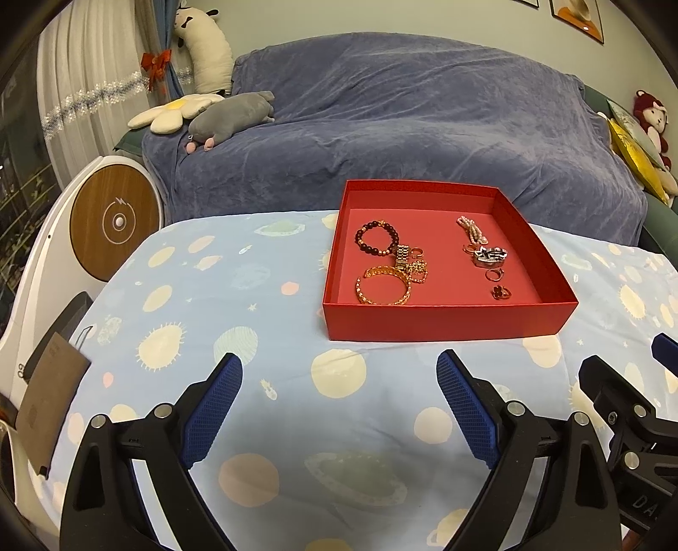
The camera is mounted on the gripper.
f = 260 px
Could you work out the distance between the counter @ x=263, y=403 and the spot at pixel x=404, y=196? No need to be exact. 13 in.
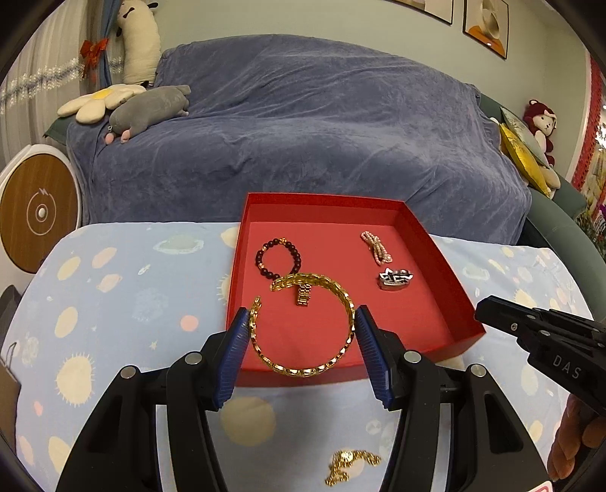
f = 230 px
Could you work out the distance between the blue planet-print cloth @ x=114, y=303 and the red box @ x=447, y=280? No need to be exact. 16 in.
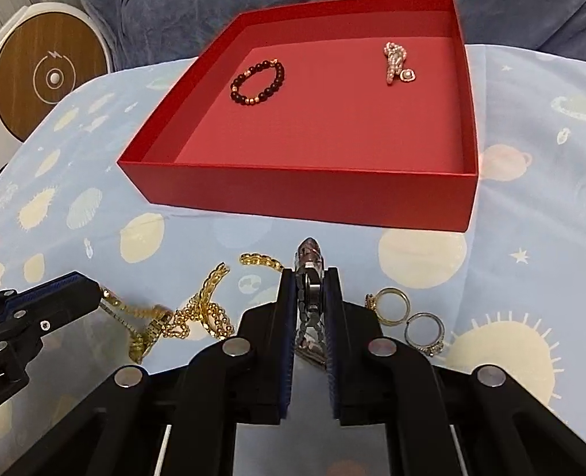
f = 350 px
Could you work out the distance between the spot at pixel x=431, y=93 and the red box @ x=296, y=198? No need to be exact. 6 in.
